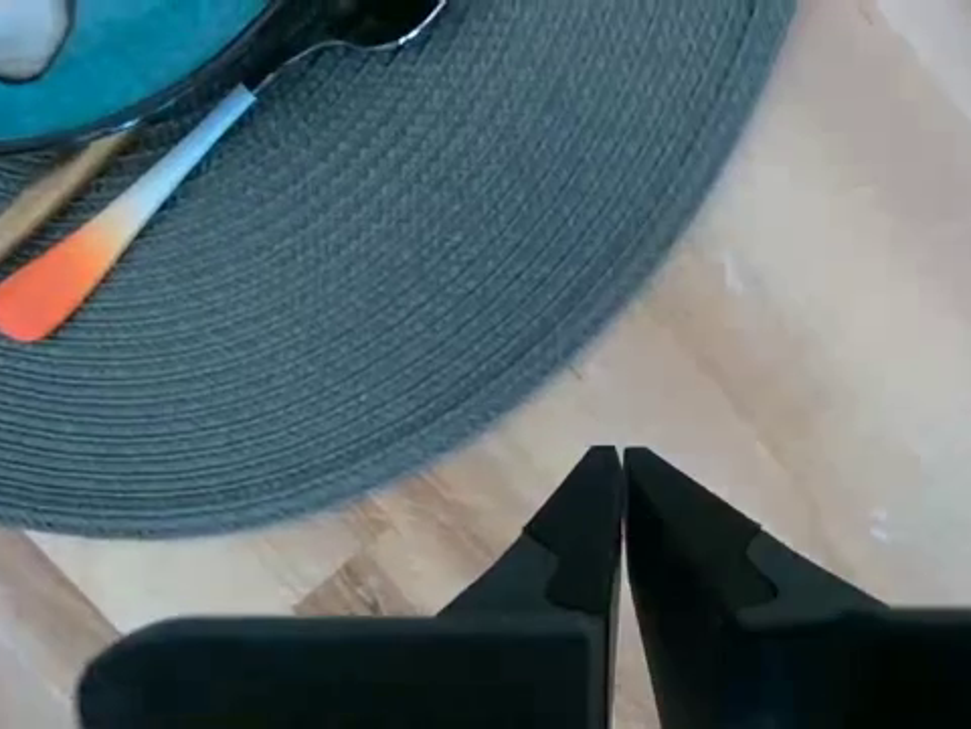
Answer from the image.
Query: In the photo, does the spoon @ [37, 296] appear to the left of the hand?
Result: Yes
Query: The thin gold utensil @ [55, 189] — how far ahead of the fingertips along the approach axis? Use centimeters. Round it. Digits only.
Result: 8
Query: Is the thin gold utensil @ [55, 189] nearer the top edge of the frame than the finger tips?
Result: Yes
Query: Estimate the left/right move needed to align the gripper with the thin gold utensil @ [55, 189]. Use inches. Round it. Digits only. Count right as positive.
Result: -6
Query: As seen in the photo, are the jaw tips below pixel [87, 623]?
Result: No
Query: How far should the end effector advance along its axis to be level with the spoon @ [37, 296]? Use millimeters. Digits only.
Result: 79
